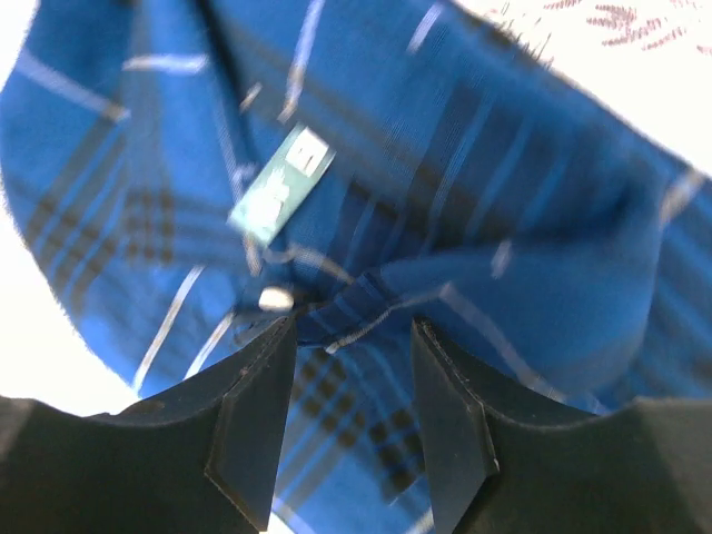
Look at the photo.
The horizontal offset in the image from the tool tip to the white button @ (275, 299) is three centimetres left.
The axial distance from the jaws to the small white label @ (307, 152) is four centimetres.
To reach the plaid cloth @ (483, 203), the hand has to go right.
